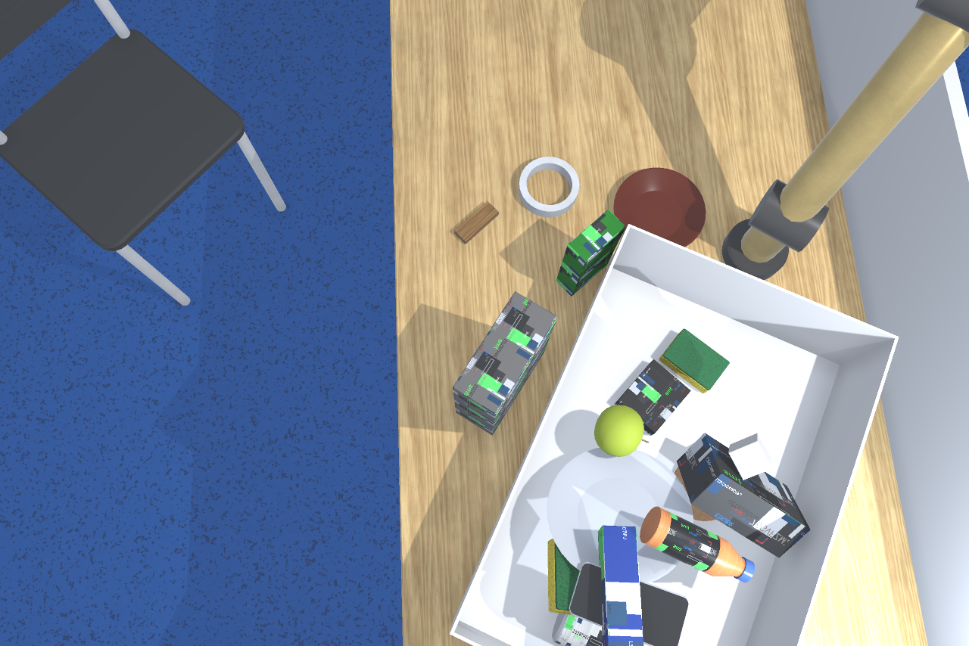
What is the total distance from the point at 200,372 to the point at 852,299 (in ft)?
5.362

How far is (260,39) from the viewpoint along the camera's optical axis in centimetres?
241.4

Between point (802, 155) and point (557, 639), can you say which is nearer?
point (557, 639)

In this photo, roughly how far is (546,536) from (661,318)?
1.273 feet

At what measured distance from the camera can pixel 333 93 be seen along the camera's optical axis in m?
2.367

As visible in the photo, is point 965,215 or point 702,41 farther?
point 702,41

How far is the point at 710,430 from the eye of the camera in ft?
3.923

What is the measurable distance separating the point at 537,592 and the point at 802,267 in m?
0.672

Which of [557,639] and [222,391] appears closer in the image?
[557,639]

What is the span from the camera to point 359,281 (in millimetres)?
2204

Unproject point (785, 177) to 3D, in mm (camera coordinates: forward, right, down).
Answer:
(1318, 511, -247)

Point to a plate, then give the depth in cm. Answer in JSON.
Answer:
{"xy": [662, 205], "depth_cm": 129.6}

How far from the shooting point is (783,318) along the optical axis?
3.808 feet

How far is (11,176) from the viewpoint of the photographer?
89.66 inches

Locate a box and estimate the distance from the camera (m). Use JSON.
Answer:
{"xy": [503, 362], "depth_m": 1.011}

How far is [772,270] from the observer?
1234 millimetres

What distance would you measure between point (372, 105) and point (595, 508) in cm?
164.0

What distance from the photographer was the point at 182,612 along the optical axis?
1.960m

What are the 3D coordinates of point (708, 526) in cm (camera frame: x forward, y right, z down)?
(115.7, 33.3, 30.3)
